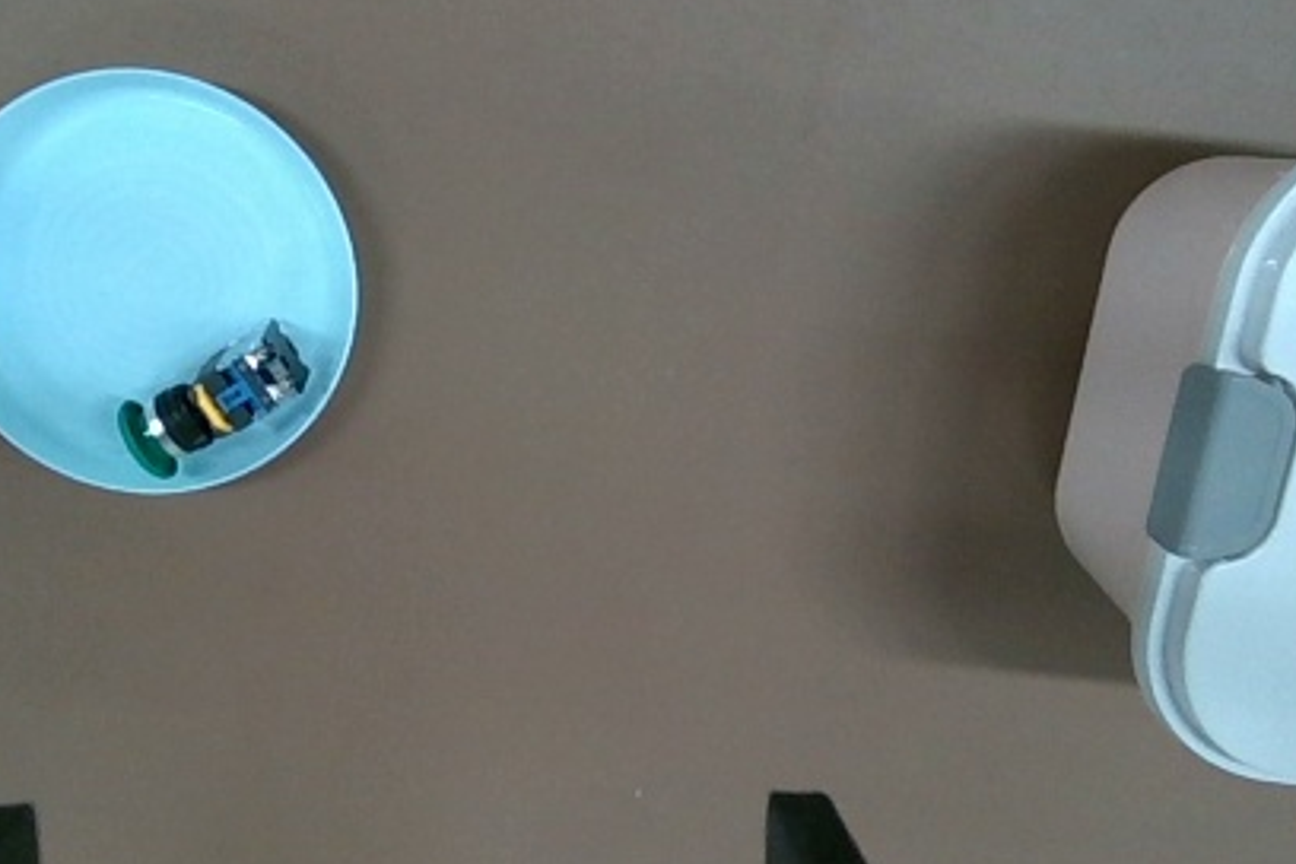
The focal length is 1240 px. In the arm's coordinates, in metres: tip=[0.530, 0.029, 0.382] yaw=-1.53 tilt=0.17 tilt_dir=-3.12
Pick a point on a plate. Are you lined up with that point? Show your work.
Plate: at (131, 217)
Going straight down, the gripper lands at: (467, 271)
Offset right in the picture ≈ -0.146 m
Offset up in the picture ≈ 0.028 m
Picture right, in the arm's axes = (cos(yaw), sin(yaw)) = (cos(-1.53), sin(-1.53)) = (0.041, -0.999)
Picture up, in the arm's axes = (-sin(yaw), cos(yaw)) = (0.999, 0.041)
Move = offset right × picture right + offset up × picture up = -0.146 × (0.041, -0.999) + 0.028 × (0.999, 0.041) = (0.022, 0.147) m
Target = tip + move = (0.530, 0.029) + (0.022, 0.147) = (0.552, 0.176) m
Distance to move = √(0.022² + 0.147²) = 0.149 m
Lined up (within 0.02 m)? 0.149 ≥ 0.02, so no
